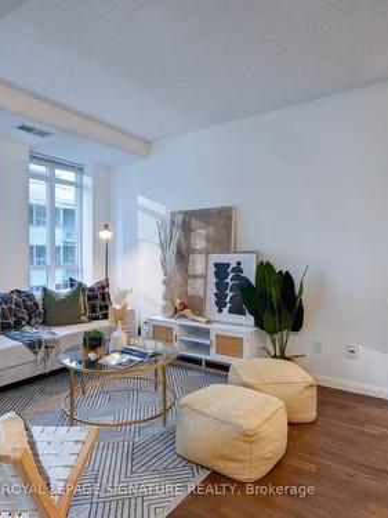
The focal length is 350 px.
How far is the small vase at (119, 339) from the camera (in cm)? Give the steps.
Edges: (120, 325), (117, 351)
Actual size: about 21.9 cm
Size in the image = sqrt((120 - 117)^2 + (351 - 325)^2) = 26 px
Depth = focal length * actual size / size in the image = 350 * 21.9 / 26 = 294.8 cm
